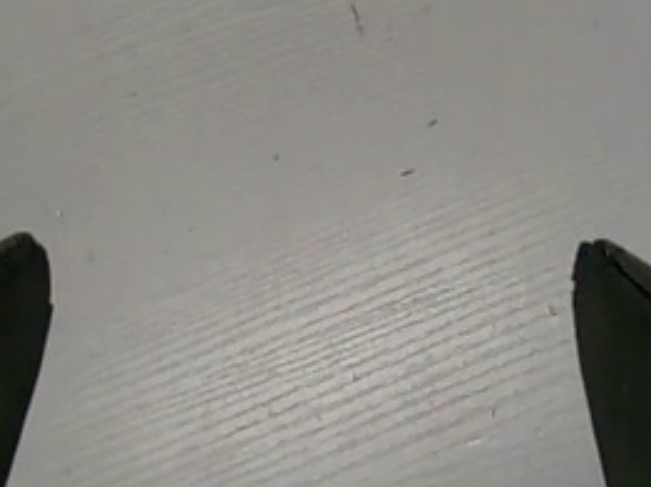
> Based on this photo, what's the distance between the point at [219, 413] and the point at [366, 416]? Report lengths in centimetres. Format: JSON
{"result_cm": 5.4}
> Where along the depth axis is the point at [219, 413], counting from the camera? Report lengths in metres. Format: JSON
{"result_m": 0.358}
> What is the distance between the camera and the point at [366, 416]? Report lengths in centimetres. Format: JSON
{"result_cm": 34.7}
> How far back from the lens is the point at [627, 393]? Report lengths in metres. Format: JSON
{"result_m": 0.123}
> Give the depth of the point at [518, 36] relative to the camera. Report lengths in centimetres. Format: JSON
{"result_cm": 37.1}
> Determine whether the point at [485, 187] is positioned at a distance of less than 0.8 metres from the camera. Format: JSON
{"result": true}
